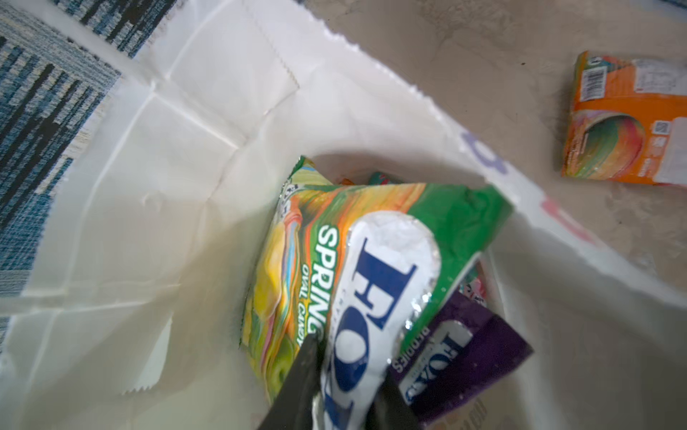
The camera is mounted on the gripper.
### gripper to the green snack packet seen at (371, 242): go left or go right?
Right.

